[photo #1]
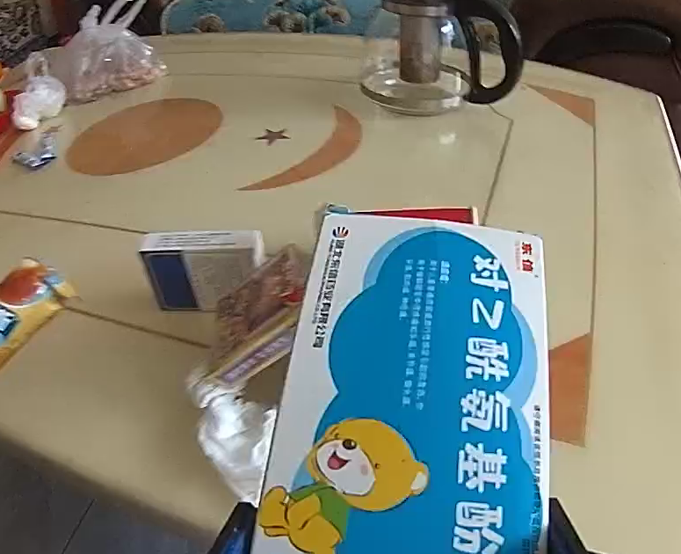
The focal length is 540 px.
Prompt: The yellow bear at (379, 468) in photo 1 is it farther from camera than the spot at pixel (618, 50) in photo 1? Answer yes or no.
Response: No

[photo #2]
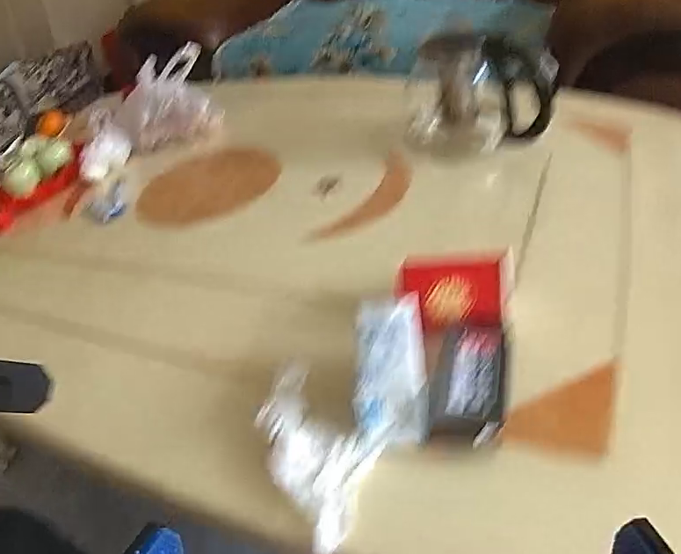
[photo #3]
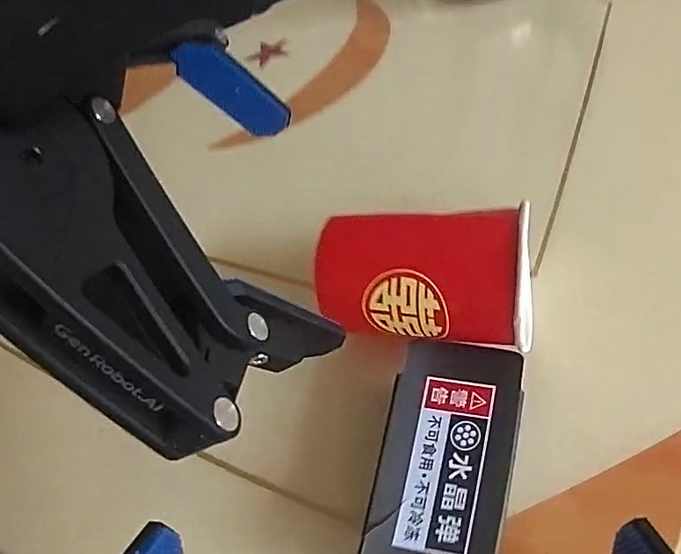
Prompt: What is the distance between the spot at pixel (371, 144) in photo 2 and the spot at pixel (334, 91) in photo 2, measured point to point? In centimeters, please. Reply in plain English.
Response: The spot at pixel (371, 144) in photo 2 and the spot at pixel (334, 91) in photo 2 sit about 24.6 cm from each other.

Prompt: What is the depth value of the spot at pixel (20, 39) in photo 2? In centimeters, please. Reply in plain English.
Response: The distance between the lens and the spot at pixel (20, 39) in photo 2 is 234.7 cm.

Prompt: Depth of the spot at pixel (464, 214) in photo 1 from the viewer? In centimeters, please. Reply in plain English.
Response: The distance from the camera to the spot at pixel (464, 214) in photo 1 is 36.4 cm.

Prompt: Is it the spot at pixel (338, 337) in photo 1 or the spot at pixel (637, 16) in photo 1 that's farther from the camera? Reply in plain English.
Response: Between the spot at pixel (338, 337) in photo 1 and the spot at pixel (637, 16) in photo 1, the object deeper in the scene is the spot at pixel (637, 16) in photo 1.

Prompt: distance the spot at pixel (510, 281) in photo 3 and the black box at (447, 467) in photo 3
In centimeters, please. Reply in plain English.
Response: distance from the spot at pixel (510, 281) in photo 3 to the black box at (447, 467) in photo 3 is roughly 7.2 cm

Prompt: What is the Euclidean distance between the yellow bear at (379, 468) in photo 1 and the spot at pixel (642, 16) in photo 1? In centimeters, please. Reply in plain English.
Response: The estimated distance from the spot at pixel (642, 16) in photo 1 to the yellow bear at (379, 468) in photo 1 is 120.3 cm.

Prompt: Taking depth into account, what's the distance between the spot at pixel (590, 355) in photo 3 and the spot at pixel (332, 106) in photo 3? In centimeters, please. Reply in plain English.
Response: In the real scene, the spot at pixel (590, 355) in photo 3 and the spot at pixel (332, 106) in photo 3 are separated by 23.1 cm, point to point.

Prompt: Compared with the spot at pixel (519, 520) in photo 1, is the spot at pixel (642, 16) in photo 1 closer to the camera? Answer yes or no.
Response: No

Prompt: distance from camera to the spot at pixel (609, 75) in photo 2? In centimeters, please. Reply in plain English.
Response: The spot at pixel (609, 75) in photo 2 lies at roughly 107.4 cm from the camera.

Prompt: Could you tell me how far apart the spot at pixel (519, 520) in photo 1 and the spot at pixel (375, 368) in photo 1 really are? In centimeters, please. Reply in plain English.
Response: Taking depth into account, the spot at pixel (519, 520) in photo 1 and the spot at pixel (375, 368) in photo 1 are 4.5 cm apart.

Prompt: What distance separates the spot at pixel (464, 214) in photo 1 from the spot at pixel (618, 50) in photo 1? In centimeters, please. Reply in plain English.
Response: The spot at pixel (618, 50) in photo 1 lies at a distance from the spot at pixel (464, 214) in photo 1 of about 94.4 cm.

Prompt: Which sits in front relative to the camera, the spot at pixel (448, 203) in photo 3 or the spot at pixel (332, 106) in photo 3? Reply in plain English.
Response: Depth-wise, of the spot at pixel (448, 203) in photo 3 and the spot at pixel (332, 106) in photo 3, the nearer is the spot at pixel (448, 203) in photo 3.

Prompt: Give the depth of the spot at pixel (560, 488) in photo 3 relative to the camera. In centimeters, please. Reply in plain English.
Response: The camera depth at the spot at pixel (560, 488) in photo 3 is 19.7 cm.

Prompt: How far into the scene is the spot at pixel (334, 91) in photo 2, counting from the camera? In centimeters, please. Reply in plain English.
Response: Measured from the camera, the spot at pixel (334, 91) in photo 2 is 91.2 cm away.

